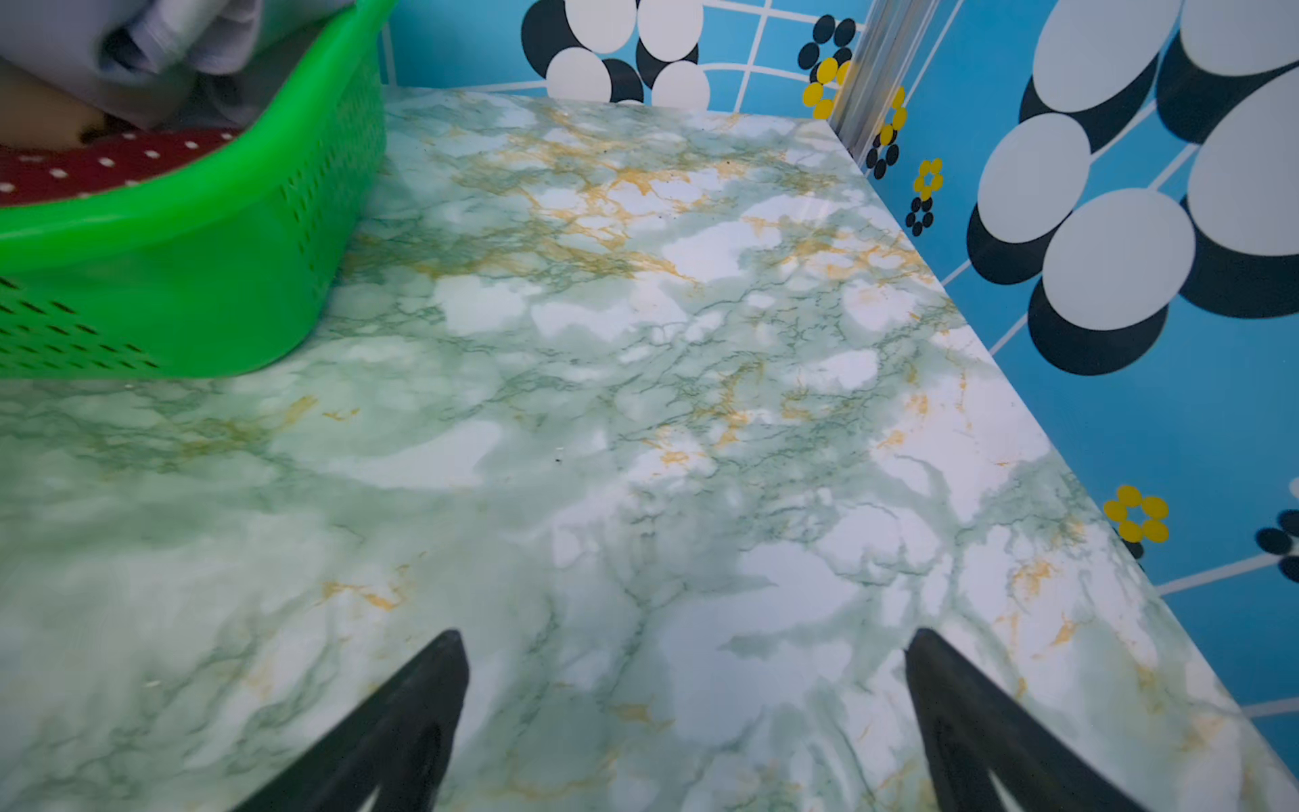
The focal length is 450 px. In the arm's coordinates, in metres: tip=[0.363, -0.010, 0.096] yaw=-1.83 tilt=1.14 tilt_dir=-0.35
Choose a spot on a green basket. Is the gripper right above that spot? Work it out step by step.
Green basket: at (169, 277)
Where the gripper would land: (633, 705)
Gap right in the picture ≈ -0.170 m
Gap up in the picture ≈ 0.102 m
Picture right, in the arm's axes = (cos(yaw), sin(yaw)) = (cos(-1.83), sin(-1.83)) = (-0.256, -0.967)
Picture up, in the arm's axes = (-sin(yaw), cos(yaw)) = (0.967, -0.256)
Move = gap right × picture right + gap up × picture up = -0.170 × (-0.256, -0.967) + 0.102 × (0.967, -0.256) = (0.142, 0.138) m
New position = tip + move = (0.363, -0.010) + (0.142, 0.138) = (0.505, 0.128) m
Length of the move = √(0.142² + 0.138²) = 0.198 m
Lined up (within 0.02 m)? 0.198 ≥ 0.02, so no
